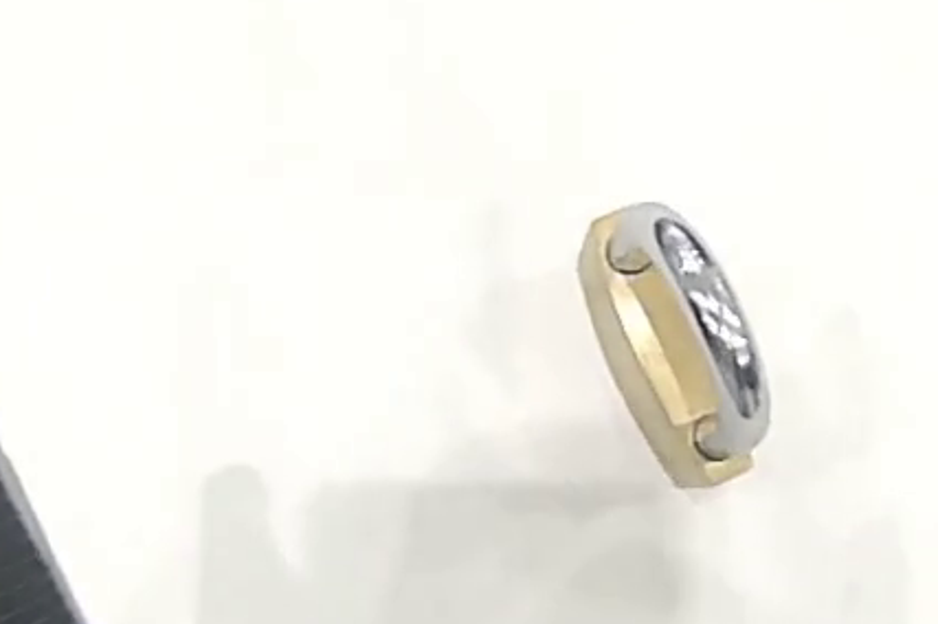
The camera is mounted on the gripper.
Prompt: For a 11 mm opening, is the lock narrow enough?
Response: nope

Prompt: the depth at the lock? Use a full sentence.
Response: The estimated depth of the lock from the camera is 160 mm.

Prompt: Before I go further, how long is the lock? Use a full sentence.
Response: The longest side of the lock is approximately 45 mm.

